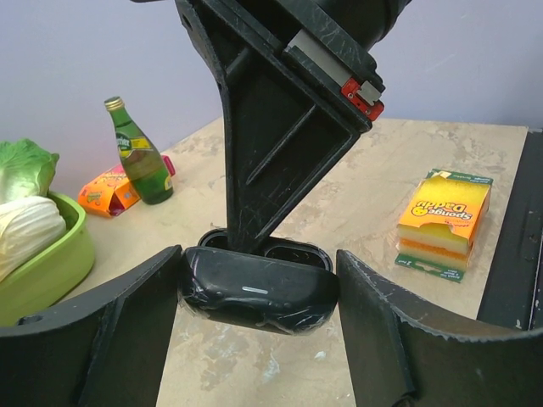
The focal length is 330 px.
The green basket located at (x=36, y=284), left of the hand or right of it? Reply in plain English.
Pretty sure it's left.
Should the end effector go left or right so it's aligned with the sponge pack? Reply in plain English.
The answer is right.
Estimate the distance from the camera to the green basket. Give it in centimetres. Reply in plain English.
I'd say 39.4 cm.
